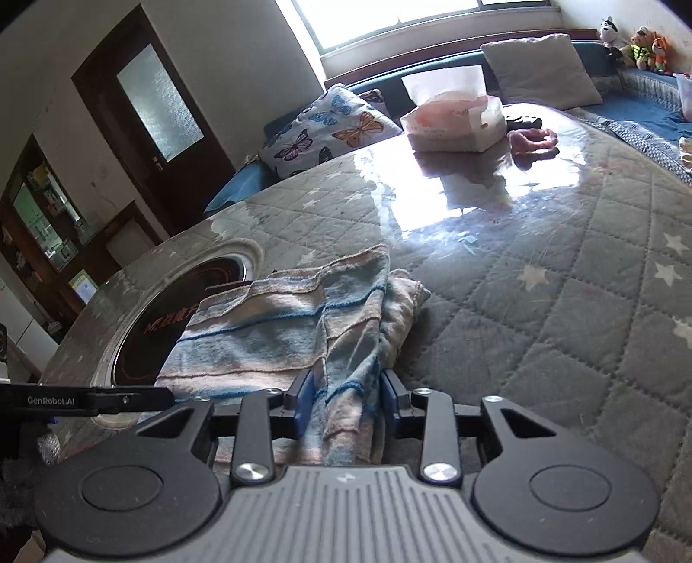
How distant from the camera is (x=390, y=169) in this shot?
15.64 inches

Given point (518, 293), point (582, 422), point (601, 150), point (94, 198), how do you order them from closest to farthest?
point (582, 422) < point (518, 293) < point (601, 150) < point (94, 198)

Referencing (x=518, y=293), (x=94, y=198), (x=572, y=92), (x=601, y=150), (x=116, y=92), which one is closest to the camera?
(x=518, y=293)

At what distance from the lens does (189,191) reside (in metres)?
2.25

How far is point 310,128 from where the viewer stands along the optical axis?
1415 mm

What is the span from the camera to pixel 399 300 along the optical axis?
173 millimetres

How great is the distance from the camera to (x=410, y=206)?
30.3 centimetres

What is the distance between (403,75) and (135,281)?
5.395 feet

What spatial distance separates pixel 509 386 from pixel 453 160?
0.30 meters

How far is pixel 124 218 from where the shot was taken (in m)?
2.04

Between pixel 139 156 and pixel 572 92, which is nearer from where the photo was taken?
pixel 572 92

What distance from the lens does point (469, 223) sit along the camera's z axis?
9.63 inches

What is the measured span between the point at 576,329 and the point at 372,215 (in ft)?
0.75

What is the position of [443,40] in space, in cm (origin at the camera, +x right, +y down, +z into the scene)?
(70.9, -188.7, 168.3)

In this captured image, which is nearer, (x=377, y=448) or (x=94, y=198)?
(x=377, y=448)

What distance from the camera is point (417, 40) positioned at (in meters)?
1.72

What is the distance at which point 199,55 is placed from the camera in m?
1.41

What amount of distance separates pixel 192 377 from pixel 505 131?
44.9cm

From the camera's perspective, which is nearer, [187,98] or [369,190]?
[369,190]

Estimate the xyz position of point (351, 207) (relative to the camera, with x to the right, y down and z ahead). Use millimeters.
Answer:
(6, -107, 358)

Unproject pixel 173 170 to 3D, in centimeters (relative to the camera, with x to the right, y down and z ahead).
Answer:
(-138.3, -103.8, 214.0)

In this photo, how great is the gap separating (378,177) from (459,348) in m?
0.30

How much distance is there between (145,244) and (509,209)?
113.18 inches
